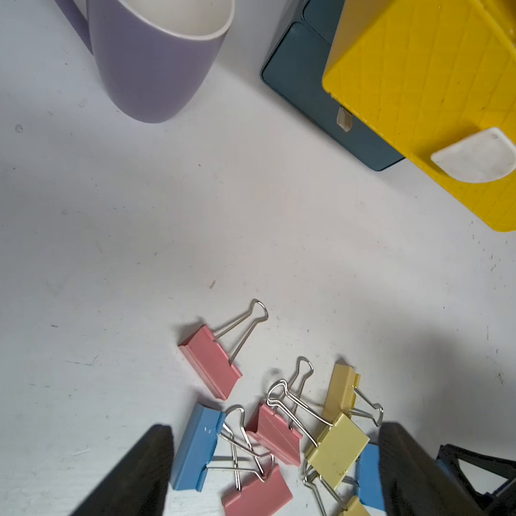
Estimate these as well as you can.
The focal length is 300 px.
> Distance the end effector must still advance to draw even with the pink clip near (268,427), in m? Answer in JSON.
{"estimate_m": 0.104}
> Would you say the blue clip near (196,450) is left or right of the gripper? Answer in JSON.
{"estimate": "left"}
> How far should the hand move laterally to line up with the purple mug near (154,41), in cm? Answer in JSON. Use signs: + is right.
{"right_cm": -6.9}
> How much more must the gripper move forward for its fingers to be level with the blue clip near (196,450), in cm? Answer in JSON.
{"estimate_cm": 7.7}
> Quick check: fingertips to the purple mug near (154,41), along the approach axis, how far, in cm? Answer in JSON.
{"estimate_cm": 14.1}
